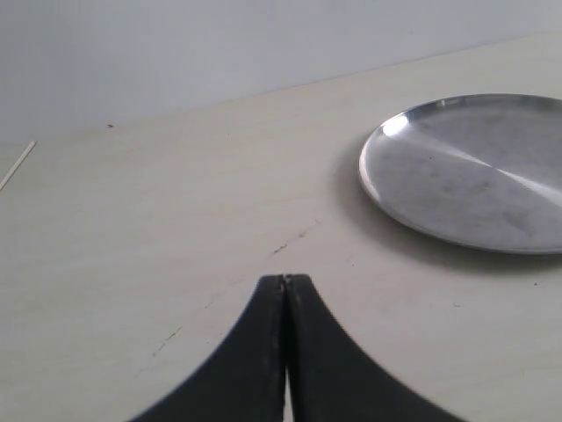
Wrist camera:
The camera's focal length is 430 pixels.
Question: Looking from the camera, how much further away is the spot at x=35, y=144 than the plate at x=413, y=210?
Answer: roughly 28.1 centimetres

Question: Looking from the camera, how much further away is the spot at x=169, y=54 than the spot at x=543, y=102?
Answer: roughly 13.7 centimetres

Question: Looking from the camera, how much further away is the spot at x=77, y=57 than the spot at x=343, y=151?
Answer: roughly 10.8 centimetres

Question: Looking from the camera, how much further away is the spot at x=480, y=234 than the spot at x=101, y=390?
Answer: roughly 5.2 centimetres

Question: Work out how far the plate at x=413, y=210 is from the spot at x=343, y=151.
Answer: roughly 13.1 centimetres

